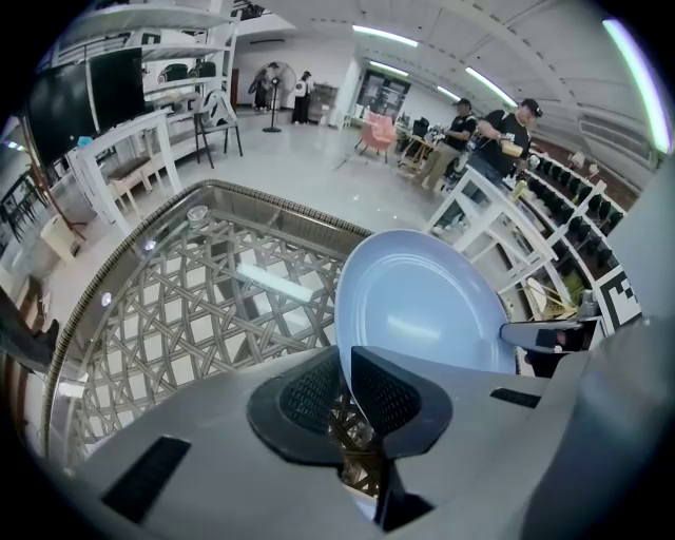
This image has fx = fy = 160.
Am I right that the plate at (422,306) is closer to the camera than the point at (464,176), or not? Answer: yes
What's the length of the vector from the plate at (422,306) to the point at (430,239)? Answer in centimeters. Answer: 7.5 centimeters
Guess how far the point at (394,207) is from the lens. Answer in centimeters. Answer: 170.5 centimeters
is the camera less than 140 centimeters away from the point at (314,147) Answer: no
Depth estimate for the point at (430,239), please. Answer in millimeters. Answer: 167 millimeters
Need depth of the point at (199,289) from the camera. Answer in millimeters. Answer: 131 millimeters
